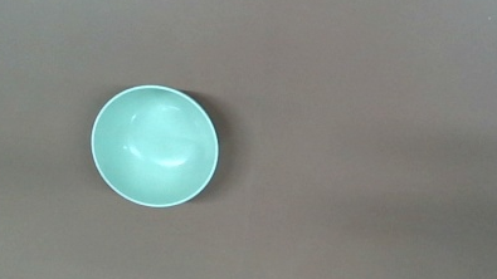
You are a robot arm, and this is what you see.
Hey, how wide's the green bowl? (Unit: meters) 0.134 m
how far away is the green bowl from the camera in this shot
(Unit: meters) 0.567 m
